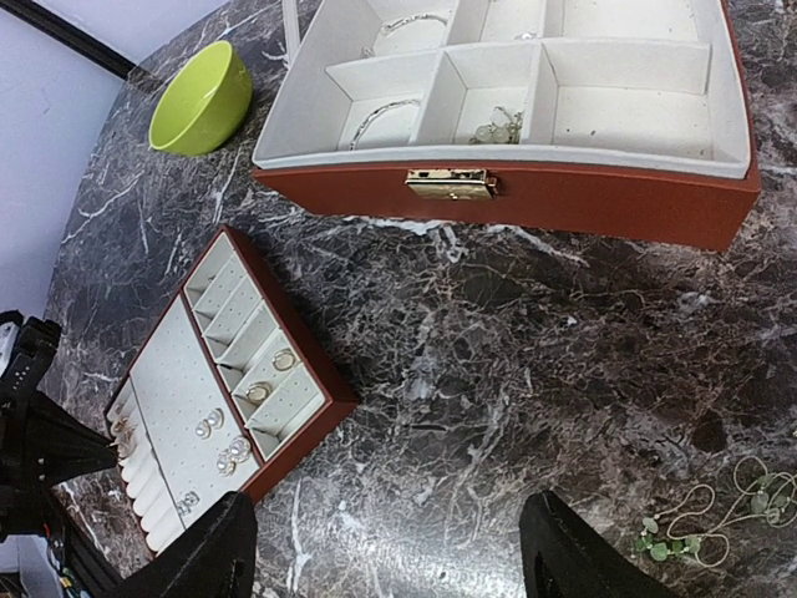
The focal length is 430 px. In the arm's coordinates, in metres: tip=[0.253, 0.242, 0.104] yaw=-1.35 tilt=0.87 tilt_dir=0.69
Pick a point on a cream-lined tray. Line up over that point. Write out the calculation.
Cream-lined tray: at (231, 373)
Where the gripper would land: (492, 473)
Gap right in the picture: about -0.149 m
Gap up in the picture: about 0.053 m
Picture right, in the arm's axes = (cos(yaw), sin(yaw)) = (cos(-1.35), sin(-1.35)) = (0.219, -0.976)
Picture up, in the arm's axes = (-sin(yaw), cos(yaw)) = (0.976, 0.219)
Move = gap right * picture right + gap up * picture up = -0.149 * (0.219, -0.976) + 0.053 * (0.976, 0.219) = (0.019, 0.157) m
New position = tip + move = (0.253, 0.242) + (0.019, 0.157) = (0.272, 0.399) m
Length of the move = sqrt(0.019^2 + 0.157^2) = 0.158 m
Already lined up (within 0.02 m)? 0.158 >= 0.02, so no
